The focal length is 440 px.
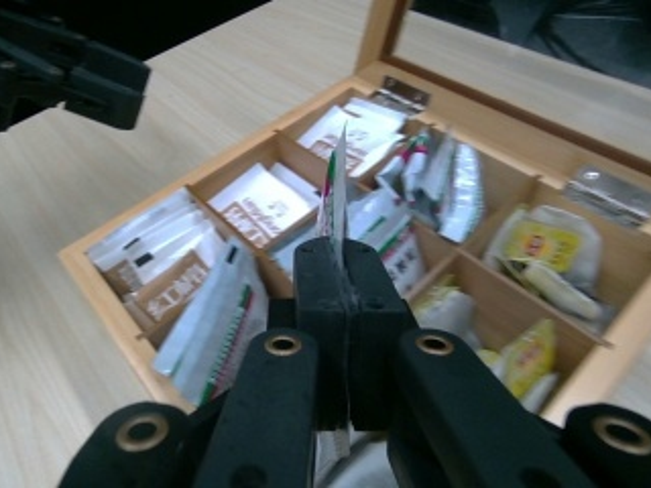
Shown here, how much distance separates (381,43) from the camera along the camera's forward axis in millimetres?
300

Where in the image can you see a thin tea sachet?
(334, 192)

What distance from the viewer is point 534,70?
0.445 metres

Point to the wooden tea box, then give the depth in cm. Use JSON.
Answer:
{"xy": [114, 306], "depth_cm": 20.7}

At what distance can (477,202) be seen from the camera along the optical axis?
0.235 meters

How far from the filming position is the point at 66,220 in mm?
346

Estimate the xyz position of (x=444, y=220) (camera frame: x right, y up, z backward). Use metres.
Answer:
(0.058, 0.012, -0.225)

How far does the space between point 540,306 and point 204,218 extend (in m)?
0.177

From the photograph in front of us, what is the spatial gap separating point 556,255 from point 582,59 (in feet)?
5.476

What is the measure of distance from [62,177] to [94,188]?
0.040 m

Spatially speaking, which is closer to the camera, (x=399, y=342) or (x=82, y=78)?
(x=399, y=342)

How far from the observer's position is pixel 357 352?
0.260ft

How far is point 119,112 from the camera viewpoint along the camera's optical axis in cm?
24.5

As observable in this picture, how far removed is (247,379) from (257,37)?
0.536m

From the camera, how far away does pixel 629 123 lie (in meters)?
0.389

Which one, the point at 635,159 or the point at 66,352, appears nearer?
the point at 635,159

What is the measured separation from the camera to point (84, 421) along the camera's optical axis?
0.244 m

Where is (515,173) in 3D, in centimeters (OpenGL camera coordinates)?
(10.4, 3.9, -25.2)

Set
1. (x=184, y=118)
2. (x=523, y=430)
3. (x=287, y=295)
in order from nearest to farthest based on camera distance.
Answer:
1. (x=523, y=430)
2. (x=287, y=295)
3. (x=184, y=118)
